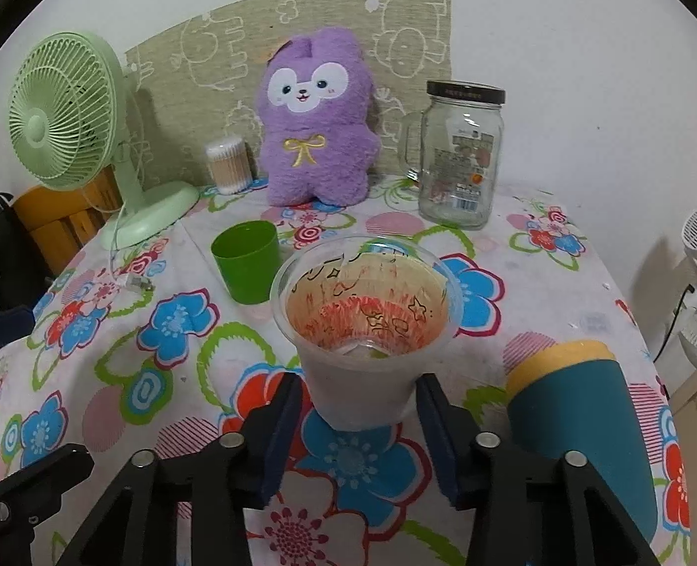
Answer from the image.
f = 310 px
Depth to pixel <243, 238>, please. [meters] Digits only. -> 0.238
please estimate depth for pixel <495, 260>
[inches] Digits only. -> 9.7
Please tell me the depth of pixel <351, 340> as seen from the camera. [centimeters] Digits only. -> 16.1
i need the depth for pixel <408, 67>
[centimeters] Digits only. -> 30.9
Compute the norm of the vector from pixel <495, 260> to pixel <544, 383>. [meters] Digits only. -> 0.159
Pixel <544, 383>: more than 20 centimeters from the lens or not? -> No
